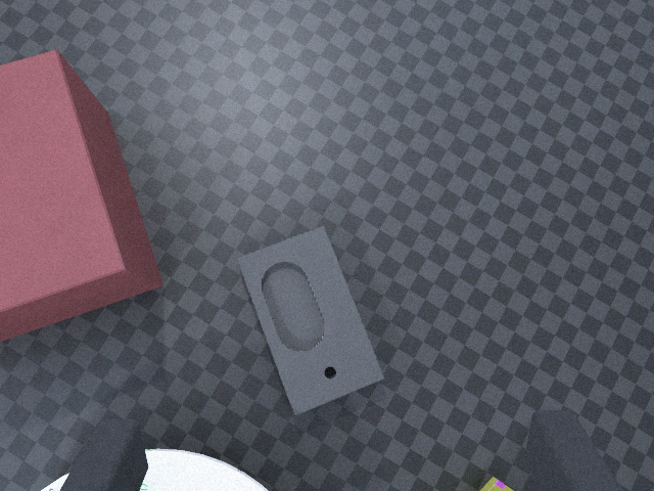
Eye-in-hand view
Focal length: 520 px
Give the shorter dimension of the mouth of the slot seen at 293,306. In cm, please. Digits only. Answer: 2.4
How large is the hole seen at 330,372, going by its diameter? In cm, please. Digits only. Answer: 0.6
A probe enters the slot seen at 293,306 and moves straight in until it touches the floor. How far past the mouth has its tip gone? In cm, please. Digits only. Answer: 0.5
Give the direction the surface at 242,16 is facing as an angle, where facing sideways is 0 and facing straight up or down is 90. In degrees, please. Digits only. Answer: 90
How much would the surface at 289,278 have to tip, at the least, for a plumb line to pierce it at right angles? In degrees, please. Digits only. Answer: 0
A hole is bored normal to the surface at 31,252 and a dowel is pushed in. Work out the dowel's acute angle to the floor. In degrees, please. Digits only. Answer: 90
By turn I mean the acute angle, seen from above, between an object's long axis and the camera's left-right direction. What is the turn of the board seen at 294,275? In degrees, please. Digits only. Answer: 69
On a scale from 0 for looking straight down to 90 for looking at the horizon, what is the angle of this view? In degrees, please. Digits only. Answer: 11
